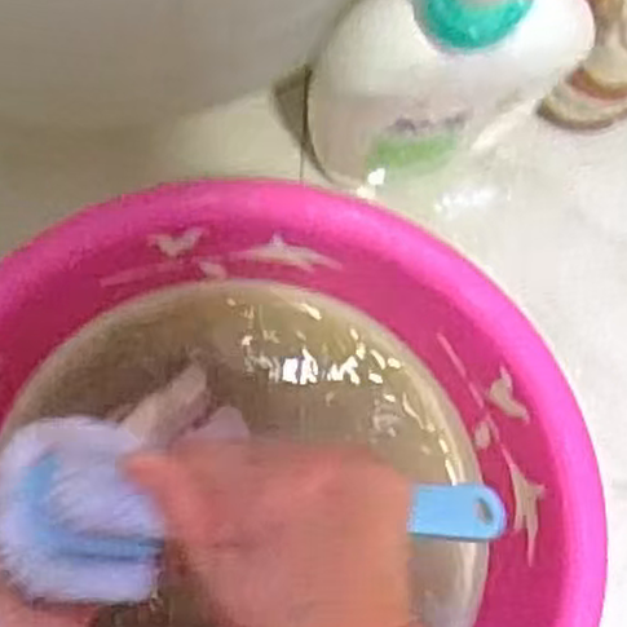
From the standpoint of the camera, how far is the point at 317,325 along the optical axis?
574 millimetres

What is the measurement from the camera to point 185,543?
0.334m

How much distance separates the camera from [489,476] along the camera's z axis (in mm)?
554

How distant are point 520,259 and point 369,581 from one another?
0.340 m

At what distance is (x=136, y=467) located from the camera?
326 mm

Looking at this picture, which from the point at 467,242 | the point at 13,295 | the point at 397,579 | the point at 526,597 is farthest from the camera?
the point at 467,242

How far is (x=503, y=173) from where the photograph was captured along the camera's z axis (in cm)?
63.5

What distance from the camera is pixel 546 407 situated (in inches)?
19.69

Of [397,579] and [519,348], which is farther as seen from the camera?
[519,348]

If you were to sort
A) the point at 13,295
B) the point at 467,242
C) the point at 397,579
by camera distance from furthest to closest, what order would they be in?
the point at 467,242 > the point at 13,295 > the point at 397,579

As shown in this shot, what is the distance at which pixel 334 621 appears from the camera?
335 millimetres

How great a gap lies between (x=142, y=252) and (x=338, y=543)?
22.2 cm

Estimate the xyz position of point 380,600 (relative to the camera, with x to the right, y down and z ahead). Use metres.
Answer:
(0.024, 0.103, 0.344)

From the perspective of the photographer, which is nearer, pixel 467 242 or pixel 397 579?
pixel 397 579

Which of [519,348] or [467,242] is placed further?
[467,242]

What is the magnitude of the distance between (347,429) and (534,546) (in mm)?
137

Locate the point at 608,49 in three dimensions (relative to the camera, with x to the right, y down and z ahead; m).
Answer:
(0.160, -0.141, 0.575)

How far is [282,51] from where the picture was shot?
50.4cm

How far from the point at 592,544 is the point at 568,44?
0.803ft

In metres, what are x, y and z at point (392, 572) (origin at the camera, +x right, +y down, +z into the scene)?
(0.029, 0.094, 0.351)

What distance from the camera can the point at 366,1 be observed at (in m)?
0.473

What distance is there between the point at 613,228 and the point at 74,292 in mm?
340

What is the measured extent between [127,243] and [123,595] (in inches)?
8.02
